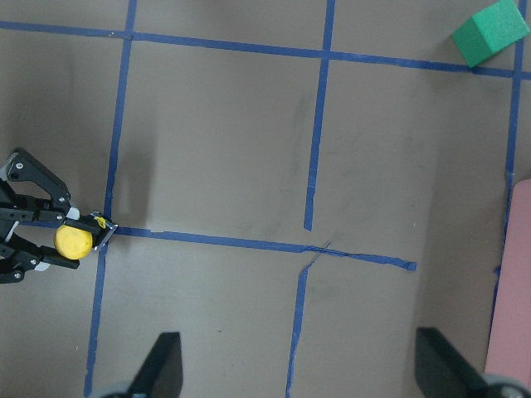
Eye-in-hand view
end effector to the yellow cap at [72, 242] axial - 223 mm.
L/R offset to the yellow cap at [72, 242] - Left: 206 mm.
